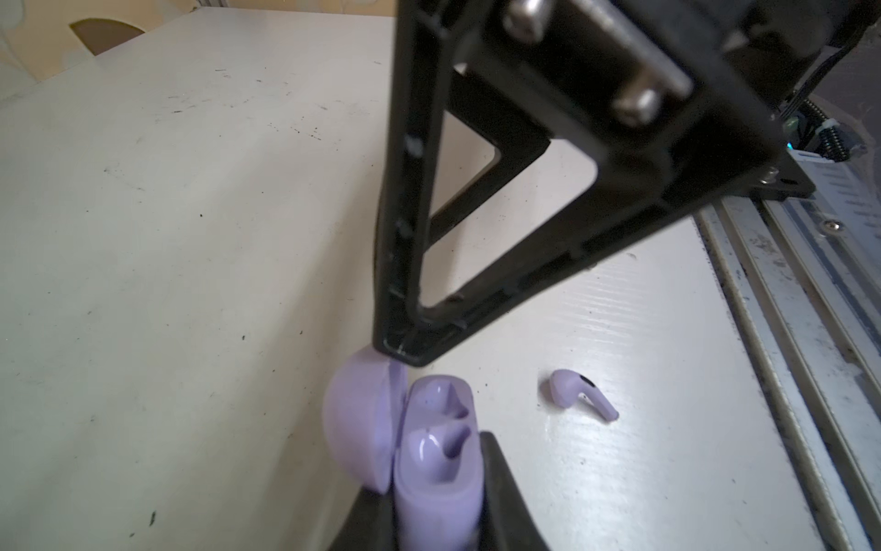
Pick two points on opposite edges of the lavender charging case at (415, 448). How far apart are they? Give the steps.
True size: about 3.5 cm
Opposite edges: (329, 448), (480, 448)
Size in the image = 480 - 329 = 151 px
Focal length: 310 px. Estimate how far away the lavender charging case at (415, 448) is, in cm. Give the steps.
Distance = focal length * true size / size in the image = 310 * 3.5 / 151 = 7.2 cm
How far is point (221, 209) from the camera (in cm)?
23.6
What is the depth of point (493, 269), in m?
0.070
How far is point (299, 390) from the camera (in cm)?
15.6
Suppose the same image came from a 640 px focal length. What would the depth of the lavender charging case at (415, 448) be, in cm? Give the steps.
Distance = focal length * true size / size in the image = 640 * 3.5 / 151 = 14.8 cm
